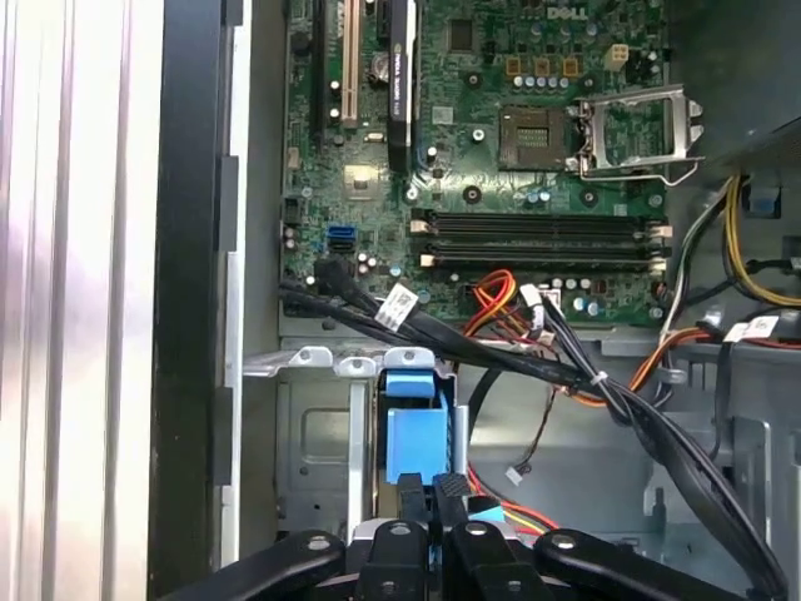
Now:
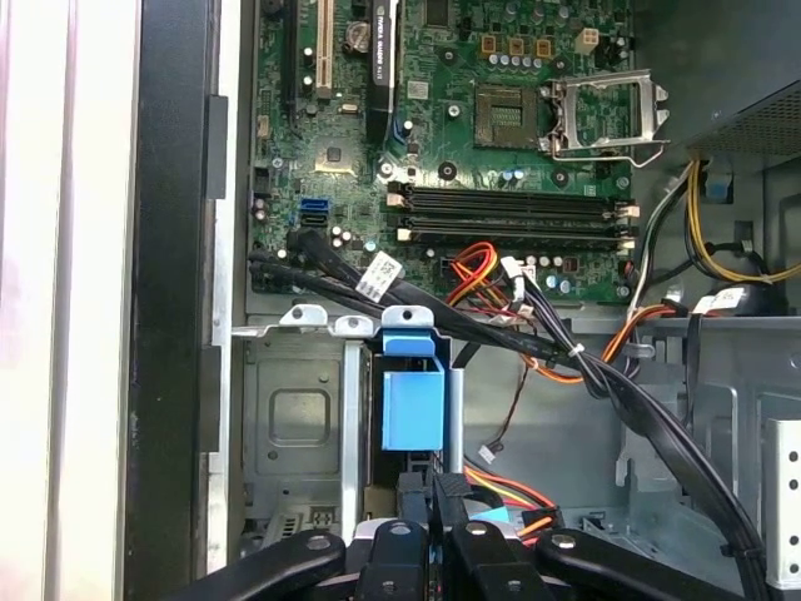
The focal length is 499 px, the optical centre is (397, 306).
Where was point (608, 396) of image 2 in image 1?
[631, 425]
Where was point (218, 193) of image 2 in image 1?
[230, 246]
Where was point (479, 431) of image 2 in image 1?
[507, 452]
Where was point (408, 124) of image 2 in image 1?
[432, 150]
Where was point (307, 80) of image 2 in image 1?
[333, 112]
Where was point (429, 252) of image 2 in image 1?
[454, 276]
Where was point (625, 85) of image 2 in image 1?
[657, 100]
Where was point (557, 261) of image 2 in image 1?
[584, 283]
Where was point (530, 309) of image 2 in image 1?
[551, 336]
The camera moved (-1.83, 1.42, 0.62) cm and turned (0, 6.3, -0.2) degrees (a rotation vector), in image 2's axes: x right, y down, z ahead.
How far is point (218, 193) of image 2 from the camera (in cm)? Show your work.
Match in image 1: (230, 246)
Lens distortion: small
Without the rotation = (230, 246) rotated by (0, -6.3, 0.2) degrees = (167, 243)
Disparity in x = 167 - 218 = -51 px
Pixels from centre = 167 - 397 = -230 px
Depth = (focal length * move right - pixels from centre * move ahead) / disparity = (499 * (-1.83) - (-230) * 0.62) / (-51) = (-913.17 - (-142.6)) / (-51) = -770.57 / (-51) = 15.1 cm
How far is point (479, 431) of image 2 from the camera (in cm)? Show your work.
Match in image 1: (507, 452)
Lens distortion: small
Without the rotation = (507, 452) rotated by (0, -6.3, 0.2) degrees = (450, 450)
Disparity in x = 450 - 479 = -29 px
Pixels from centre = 450 - 397 = 53 px
Depth = (focal length * move right - pixels from centre * move ahead) / disparity = (499 * (-1.83) - 53 * 0.62) / (-29) = (-913.17 - 32.86) / (-29) = -946.03 / (-29) = 32.6 cm
